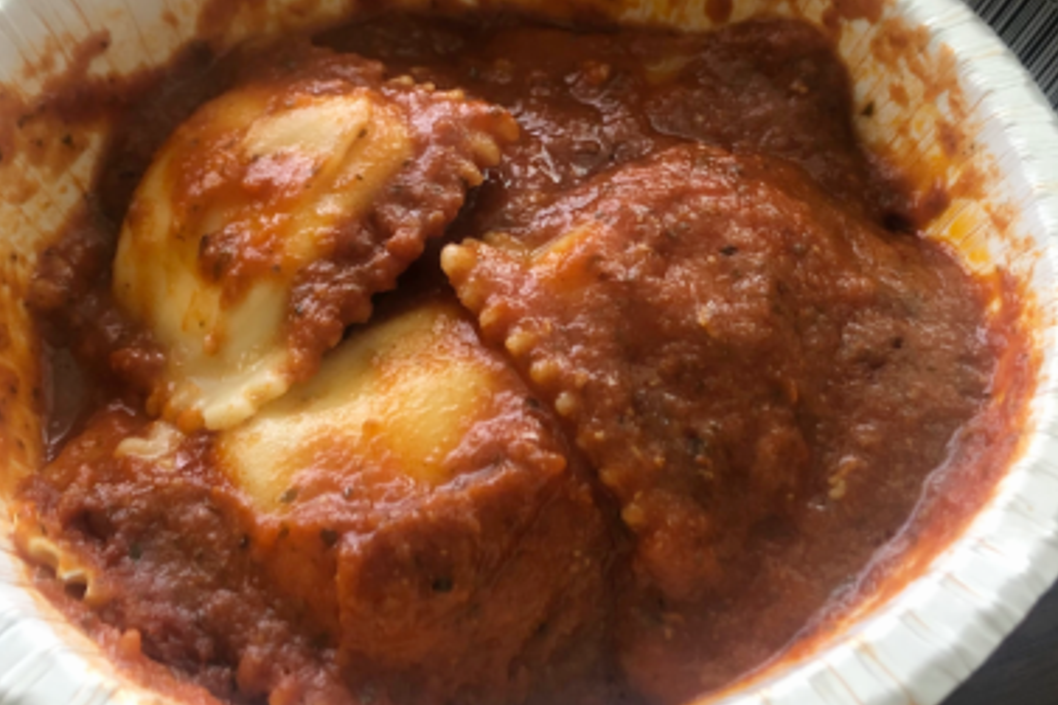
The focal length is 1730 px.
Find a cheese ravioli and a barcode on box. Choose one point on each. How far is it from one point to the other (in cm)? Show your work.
Cheese ravioli: at (290, 220), depth ~ 21.3 cm
Barcode on box: at (1034, 21), depth ~ 23.5 cm
Gap across the image ~ 10.2 cm
Depth gap = 23.5 - 21.3 = 2.2 cm
Distance = sqrt(gap across the image**2 + depth gap**2) = sqrt(10.2**2 + 2.2**2) = 10.4 cm
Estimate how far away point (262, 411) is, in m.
0.206
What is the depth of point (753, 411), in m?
0.202
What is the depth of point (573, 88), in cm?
24.0
